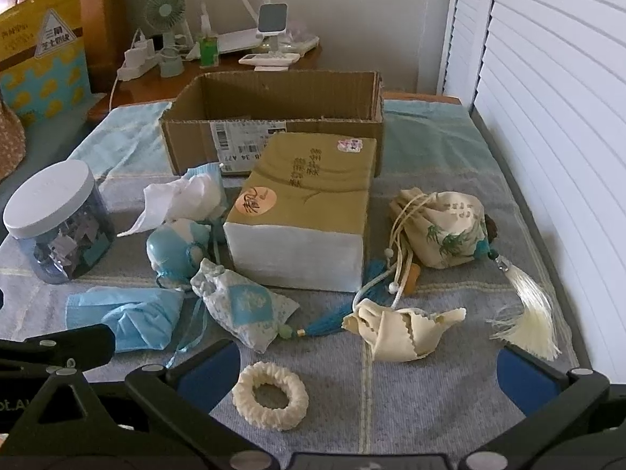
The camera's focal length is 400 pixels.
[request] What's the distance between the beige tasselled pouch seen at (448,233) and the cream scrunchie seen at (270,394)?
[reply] 0.168m.
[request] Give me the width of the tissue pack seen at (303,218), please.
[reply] 0.094m.
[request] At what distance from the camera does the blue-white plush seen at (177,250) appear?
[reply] 0.267m.
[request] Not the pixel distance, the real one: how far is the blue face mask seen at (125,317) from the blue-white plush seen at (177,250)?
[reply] 0.064m.
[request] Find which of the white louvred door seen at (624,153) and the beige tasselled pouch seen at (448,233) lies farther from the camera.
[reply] The beige tasselled pouch.
